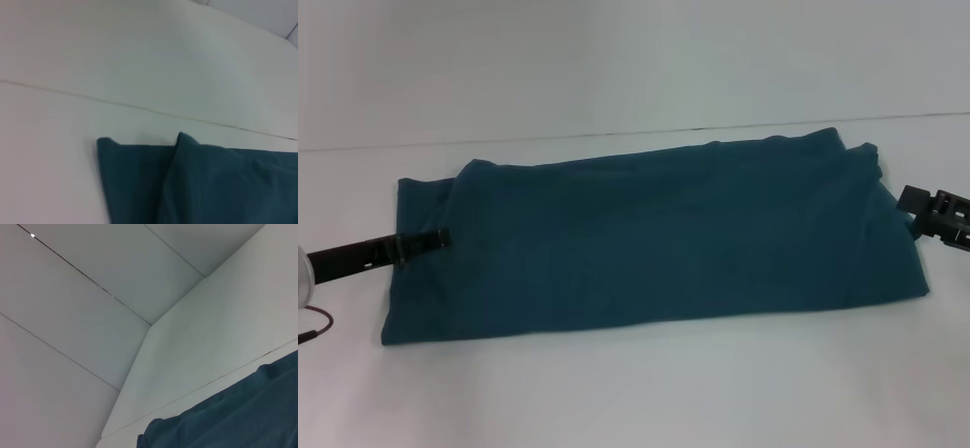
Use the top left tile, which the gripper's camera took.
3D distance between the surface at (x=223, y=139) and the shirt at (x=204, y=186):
109 millimeters
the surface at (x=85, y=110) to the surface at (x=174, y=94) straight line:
153 millimeters
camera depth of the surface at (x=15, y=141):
242 millimeters
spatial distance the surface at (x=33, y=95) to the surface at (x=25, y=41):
98 millimeters
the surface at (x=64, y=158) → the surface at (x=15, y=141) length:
43 millimeters
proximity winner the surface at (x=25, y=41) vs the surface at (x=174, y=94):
The surface at (x=25, y=41)
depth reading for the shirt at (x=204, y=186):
289 millimeters
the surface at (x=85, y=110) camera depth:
309 millimeters
